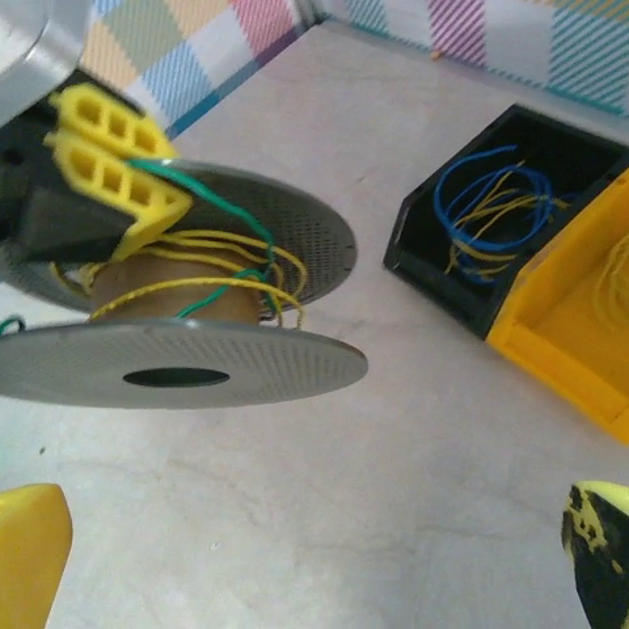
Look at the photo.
[request] Where is the yellow bin near (620, 372) left-right relative to the gripper fingers, and how far (inches)?
[reply] right by 9 inches
[request] What's the forward offset of the yellow bin near (620, 372) from the fingertips along the tool axis (inches)?
[reply] 10 inches
